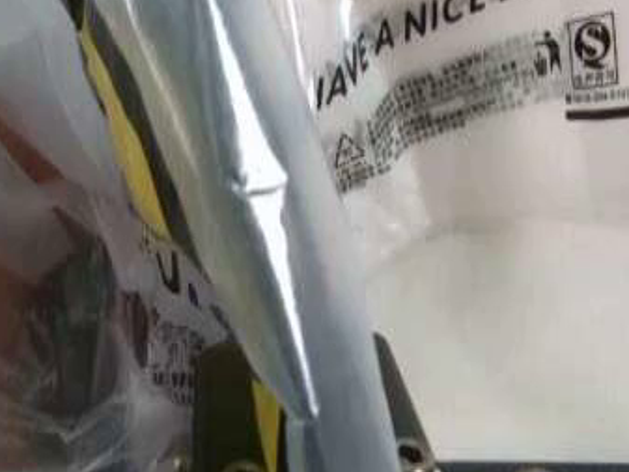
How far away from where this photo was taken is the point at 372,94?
40.3cm

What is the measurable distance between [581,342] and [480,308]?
0.067m

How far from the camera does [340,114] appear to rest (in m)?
0.395

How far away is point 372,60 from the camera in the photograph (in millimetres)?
404

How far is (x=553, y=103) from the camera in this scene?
1.237ft

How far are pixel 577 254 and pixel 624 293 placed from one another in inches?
1.39

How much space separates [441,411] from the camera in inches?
20.32

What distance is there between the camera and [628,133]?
1.162ft

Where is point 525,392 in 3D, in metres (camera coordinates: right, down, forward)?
(0.156, 0.090, 0.482)

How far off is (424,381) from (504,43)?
0.712 feet

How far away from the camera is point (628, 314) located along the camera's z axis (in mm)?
432

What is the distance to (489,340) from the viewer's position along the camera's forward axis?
18.68 inches

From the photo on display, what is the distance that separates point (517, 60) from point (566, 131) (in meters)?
0.041

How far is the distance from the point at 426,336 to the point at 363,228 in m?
0.099

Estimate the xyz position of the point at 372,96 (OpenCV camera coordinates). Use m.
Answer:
(0.034, -0.065, 0.403)

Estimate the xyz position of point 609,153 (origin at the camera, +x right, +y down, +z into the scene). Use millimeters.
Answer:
(158, -32, 366)

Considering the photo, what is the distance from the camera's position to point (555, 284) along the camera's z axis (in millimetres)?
440

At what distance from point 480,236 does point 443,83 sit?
3.51 inches
